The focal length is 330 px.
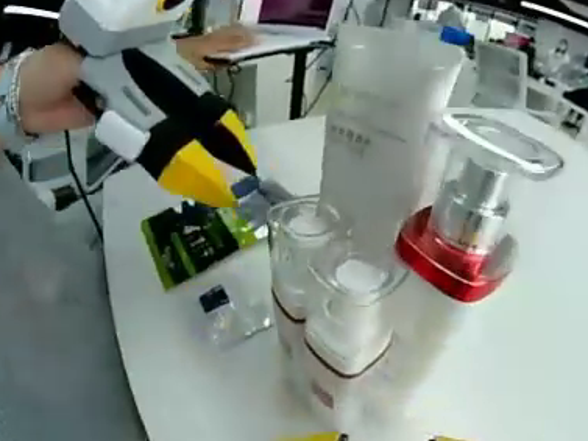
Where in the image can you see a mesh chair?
[11, 410]

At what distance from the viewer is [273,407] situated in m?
0.177

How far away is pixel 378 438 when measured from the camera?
0.509 feet

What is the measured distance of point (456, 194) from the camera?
0.091 metres

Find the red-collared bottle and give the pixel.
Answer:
(464, 246)

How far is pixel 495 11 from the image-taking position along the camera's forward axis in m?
3.547

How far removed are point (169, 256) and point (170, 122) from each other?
149 mm

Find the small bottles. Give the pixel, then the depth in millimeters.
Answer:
[339, 309], 102 millimeters

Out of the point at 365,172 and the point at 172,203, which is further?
the point at 172,203

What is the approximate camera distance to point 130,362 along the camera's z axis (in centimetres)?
20.6

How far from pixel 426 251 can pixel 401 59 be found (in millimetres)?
69

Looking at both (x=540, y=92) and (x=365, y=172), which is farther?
(x=540, y=92)

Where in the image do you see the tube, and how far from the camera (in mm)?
(378, 145), 120 mm

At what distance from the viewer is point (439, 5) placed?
378.9 centimetres

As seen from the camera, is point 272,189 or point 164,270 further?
point 272,189

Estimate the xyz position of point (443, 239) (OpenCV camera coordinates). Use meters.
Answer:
(0.046, 0.005, 0.096)

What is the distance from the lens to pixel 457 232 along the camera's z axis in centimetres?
9.1

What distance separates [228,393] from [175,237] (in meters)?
0.171

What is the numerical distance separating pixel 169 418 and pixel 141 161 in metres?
0.153

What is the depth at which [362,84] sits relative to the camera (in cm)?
12.0

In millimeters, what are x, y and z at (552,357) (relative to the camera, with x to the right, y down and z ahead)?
(199, 103, 182)
